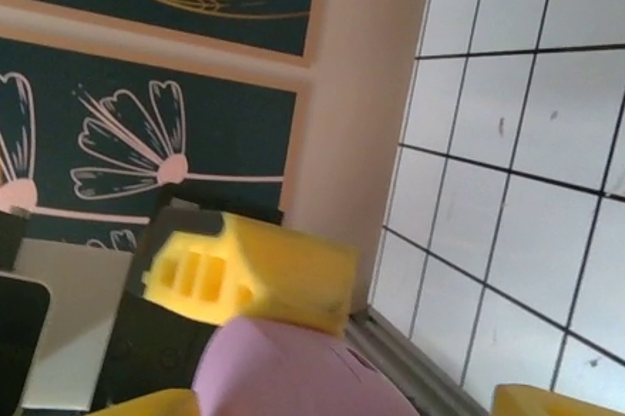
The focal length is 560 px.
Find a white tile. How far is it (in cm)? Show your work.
Position in the image: (577, 87)
Opposite edges: (557, 178), (585, 53)
Apparent span = √((585 - 557)² + (178 - 53)²) = 128 px
Real span ≈ 9.3 cm
Distance = focal length × real span / apparent span = 560 × 9.3 / 128 = 40.7 cm
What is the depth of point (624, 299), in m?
0.359
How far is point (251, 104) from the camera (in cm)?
67.5
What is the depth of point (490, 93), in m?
0.511
